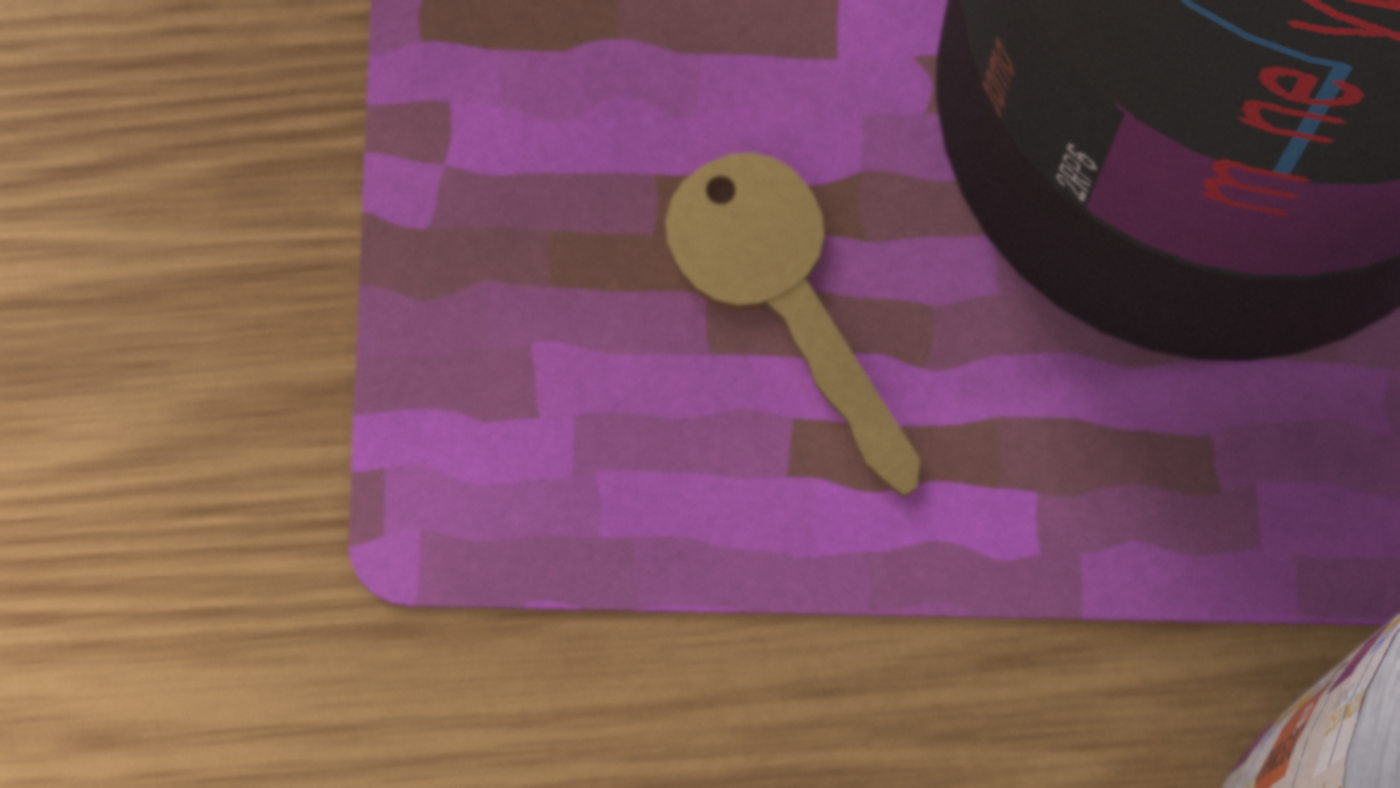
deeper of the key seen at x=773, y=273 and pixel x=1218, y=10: key seen at x=773, y=273
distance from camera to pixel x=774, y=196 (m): 0.46
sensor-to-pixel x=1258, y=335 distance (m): 0.45
